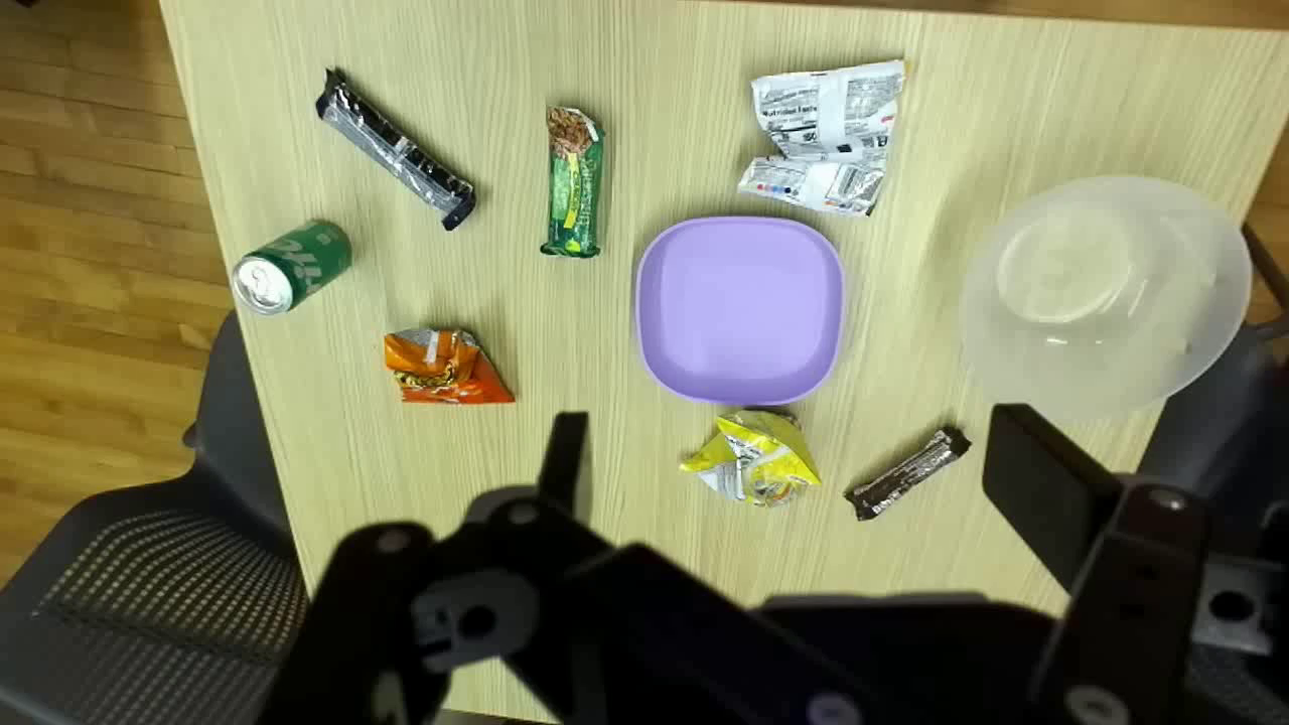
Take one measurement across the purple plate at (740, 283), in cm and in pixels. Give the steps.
Actual span ≈ 18.6 cm
Edge pixels: (635, 311), (841, 311)
Span in the image = 841 - 635 = 206 px
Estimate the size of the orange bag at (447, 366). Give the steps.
Actual span ≈ 9.8 cm
Edge pixels: (386, 366), (491, 366)
Span in the image = 491 - 386 = 105 px
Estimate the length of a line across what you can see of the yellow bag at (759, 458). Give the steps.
Actual span ≈ 9.5 cm
Edge pixels: (734, 500), (786, 417)
Span in the image = sqrt((786 - 734)^2 + (500 - 417)^2) = 98 px
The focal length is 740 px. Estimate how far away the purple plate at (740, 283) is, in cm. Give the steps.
Depth = focal length * actual span / span in the image = 740 * 18.6 / 206 = 66.8 cm
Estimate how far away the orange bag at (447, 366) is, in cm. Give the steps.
Depth = focal length * actual span / span in the image = 740 * 9.8 / 105 = 69.1 cm
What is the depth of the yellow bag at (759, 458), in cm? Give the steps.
Depth = focal length * actual span / span in the image = 740 * 9.5 / 98 = 71.7 cm
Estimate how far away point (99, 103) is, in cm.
141.5
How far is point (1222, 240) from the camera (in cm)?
53.6
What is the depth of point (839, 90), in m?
0.562
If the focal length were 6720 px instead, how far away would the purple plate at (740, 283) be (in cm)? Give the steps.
Depth = focal length * actual span / span in the image = 6720 * 18.6 / 206 = 606.8 cm
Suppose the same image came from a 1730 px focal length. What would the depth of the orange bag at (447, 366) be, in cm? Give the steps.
Depth = focal length * actual span / span in the image = 1730 * 9.8 / 105 = 161.5 cm
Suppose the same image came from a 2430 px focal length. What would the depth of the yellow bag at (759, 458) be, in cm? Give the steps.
Depth = focal length * actual span / span in the image = 2430 * 9.5 / 98 = 235.6 cm
